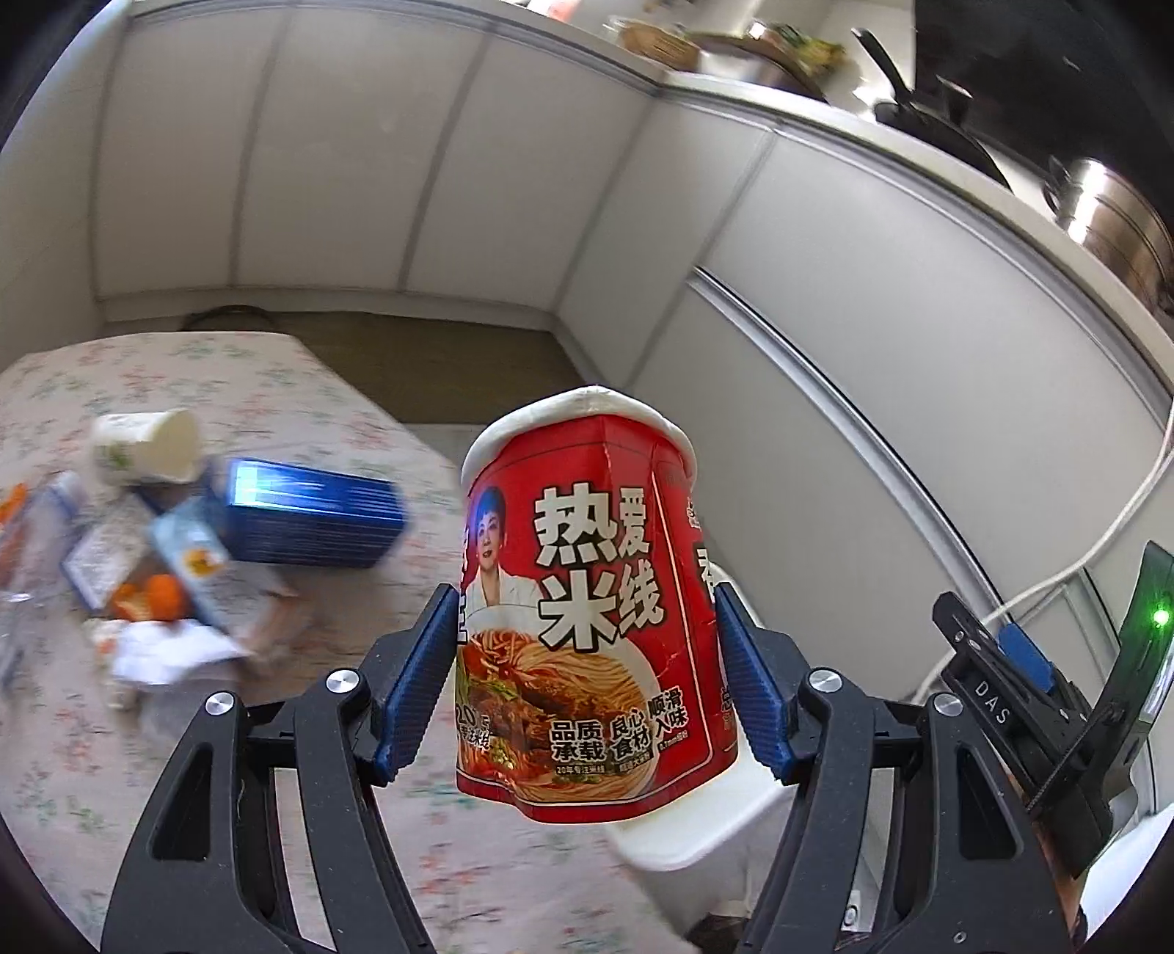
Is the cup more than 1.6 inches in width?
yes
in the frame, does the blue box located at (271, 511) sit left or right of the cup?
left
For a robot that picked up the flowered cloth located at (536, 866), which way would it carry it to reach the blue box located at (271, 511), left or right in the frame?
left
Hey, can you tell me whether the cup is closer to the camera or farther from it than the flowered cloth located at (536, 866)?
closer
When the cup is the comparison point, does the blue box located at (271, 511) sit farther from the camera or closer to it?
farther
